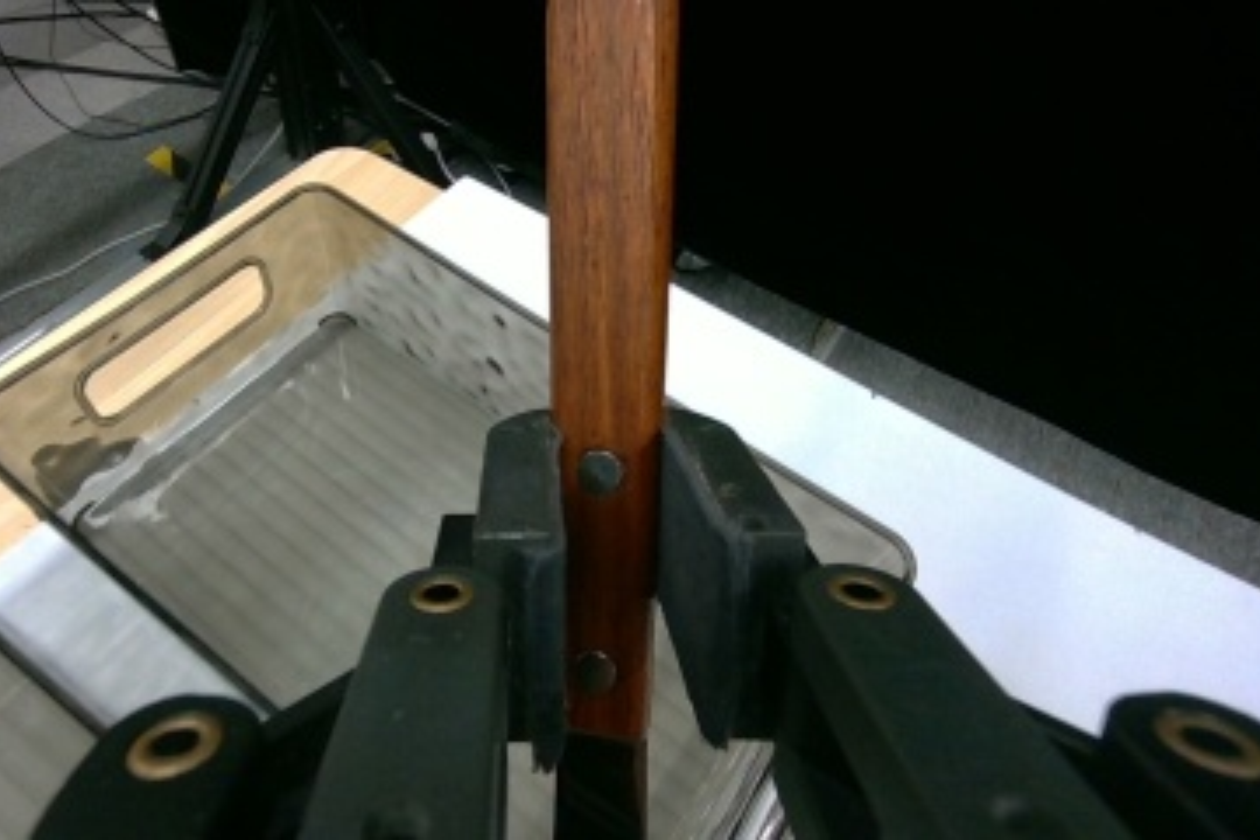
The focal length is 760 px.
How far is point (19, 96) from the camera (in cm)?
147.6
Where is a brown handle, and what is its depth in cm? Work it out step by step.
Location: (610, 36)
Edge pixels: (554, 369), (663, 369)
Apparent span = 663 − 554 = 109 px
True span ≈ 1.2 cm
Depth = focal length × true span ÷ apparent span = 760 × 1.2 ÷ 109 = 8.4 cm
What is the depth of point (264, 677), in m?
0.268
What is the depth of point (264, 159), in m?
1.469
